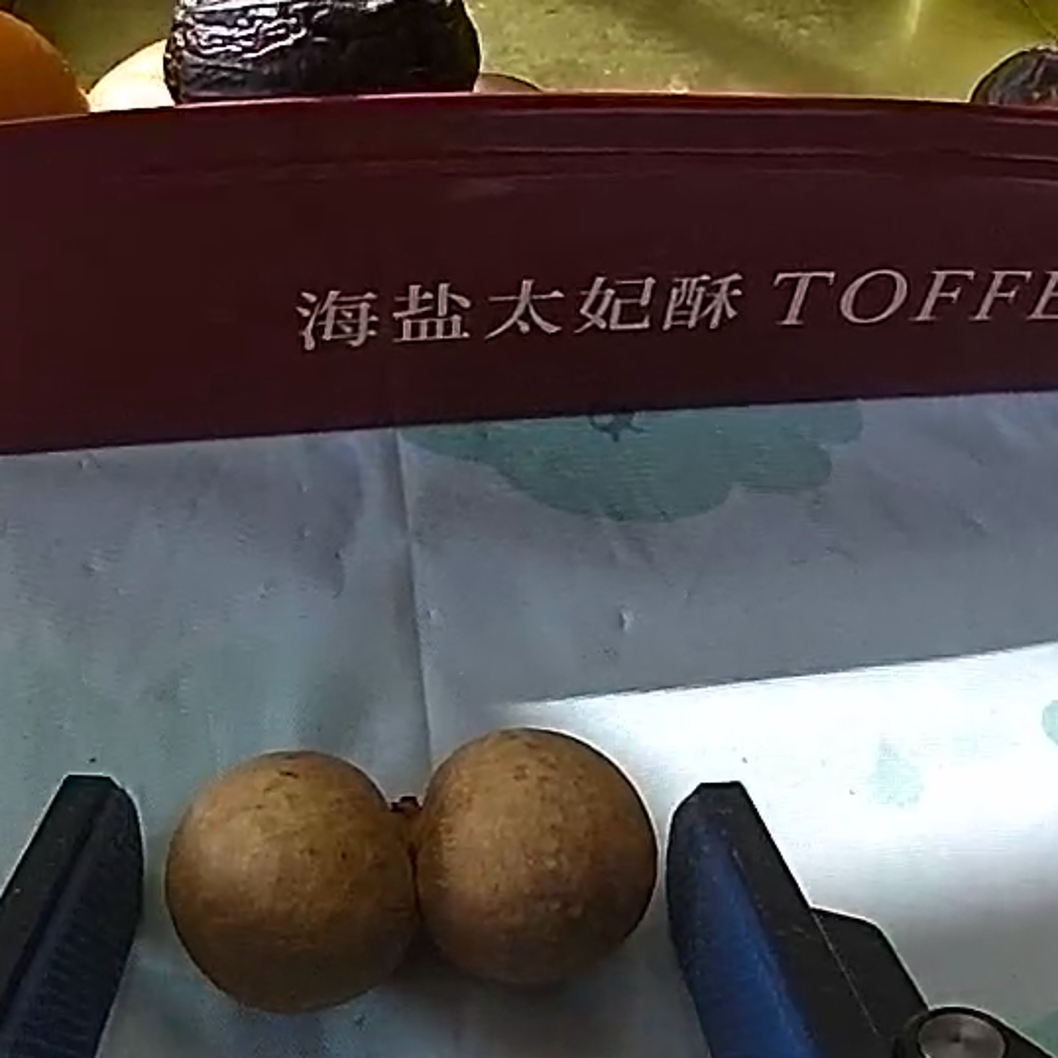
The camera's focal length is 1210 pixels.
- Of the left or right border of the picture, which does the dark wrinkled fruit near (321, 14) sit away from?
- Right.
- Which side should I shove the dark wrinkled fruit near (321, 14) from, right or left, so it slides out of the frame across the more distant side edge?
- Left.
